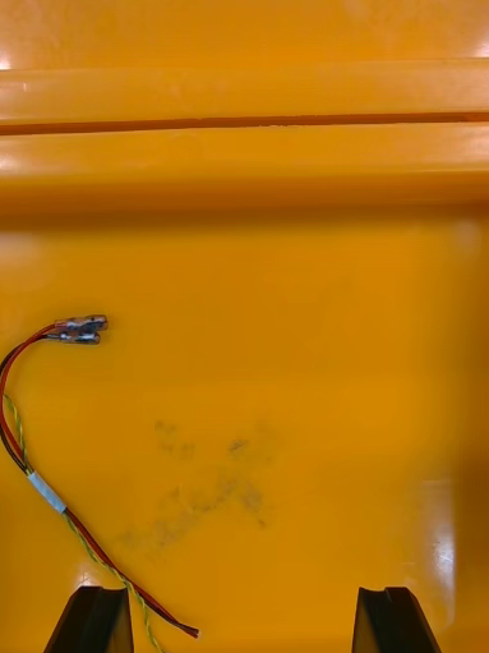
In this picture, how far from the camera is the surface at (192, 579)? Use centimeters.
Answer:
Maybe 24.9cm.
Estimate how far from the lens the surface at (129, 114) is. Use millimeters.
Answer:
152mm.
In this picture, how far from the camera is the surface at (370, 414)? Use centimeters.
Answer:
It's 23.7cm away.
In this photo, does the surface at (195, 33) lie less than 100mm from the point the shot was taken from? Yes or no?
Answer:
No
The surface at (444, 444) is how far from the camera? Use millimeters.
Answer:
241mm or so.
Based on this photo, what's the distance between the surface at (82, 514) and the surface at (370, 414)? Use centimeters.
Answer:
~14.9cm
